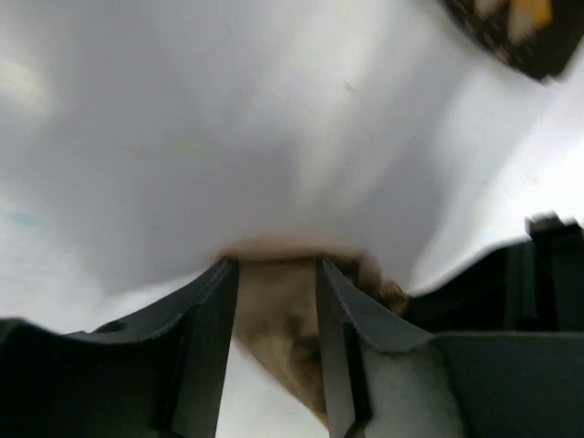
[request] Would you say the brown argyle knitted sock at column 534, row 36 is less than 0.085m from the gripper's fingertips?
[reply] no
